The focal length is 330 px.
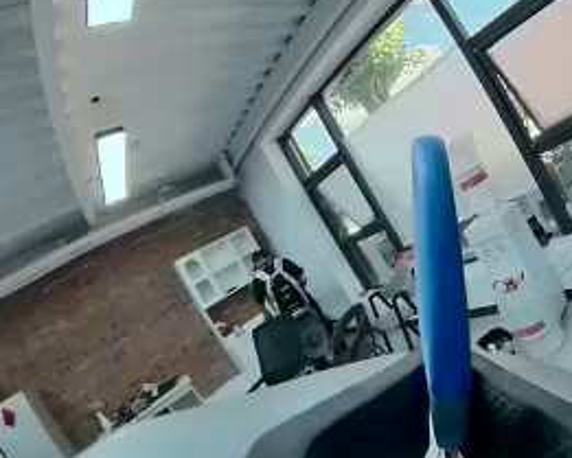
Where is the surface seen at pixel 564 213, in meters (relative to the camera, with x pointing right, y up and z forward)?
(2.165, 0.078, 1.999)

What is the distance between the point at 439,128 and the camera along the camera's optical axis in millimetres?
2794

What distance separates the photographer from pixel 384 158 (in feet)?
11.69

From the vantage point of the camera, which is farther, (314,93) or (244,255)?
(244,255)

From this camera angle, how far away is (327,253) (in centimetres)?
479.3

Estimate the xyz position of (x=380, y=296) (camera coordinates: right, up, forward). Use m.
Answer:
(0.937, -0.728, 3.401)

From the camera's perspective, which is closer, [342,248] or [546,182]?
[546,182]

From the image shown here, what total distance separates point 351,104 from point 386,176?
3.084ft

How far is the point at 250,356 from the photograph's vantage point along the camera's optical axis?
5077mm

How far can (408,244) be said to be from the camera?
12.488ft

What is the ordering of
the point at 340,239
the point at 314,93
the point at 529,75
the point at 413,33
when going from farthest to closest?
the point at 340,239
the point at 314,93
the point at 413,33
the point at 529,75

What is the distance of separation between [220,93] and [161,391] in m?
3.53

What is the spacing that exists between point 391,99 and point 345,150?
98.5 centimetres

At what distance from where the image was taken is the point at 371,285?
189.32 inches

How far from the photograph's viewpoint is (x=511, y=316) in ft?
5.95

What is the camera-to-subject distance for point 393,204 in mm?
3758

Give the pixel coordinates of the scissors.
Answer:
(437, 272)

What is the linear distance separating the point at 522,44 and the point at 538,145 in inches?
33.17
